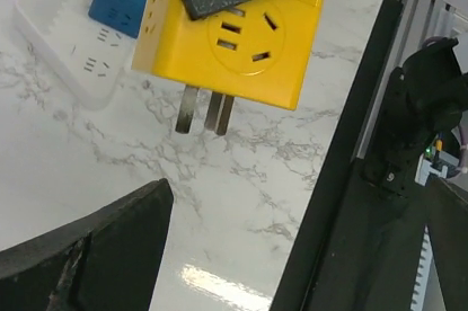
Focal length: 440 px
Input: Would you disagree or agree with calling it a mistake to say the white power strip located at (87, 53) is right of the gripper from the camera's view?
[A] agree
[B] disagree
Output: A
Input: In the camera's view, which way, left or right, should the white power strip be pushed to move it toward the gripper?
[A] left
[B] right
Output: B
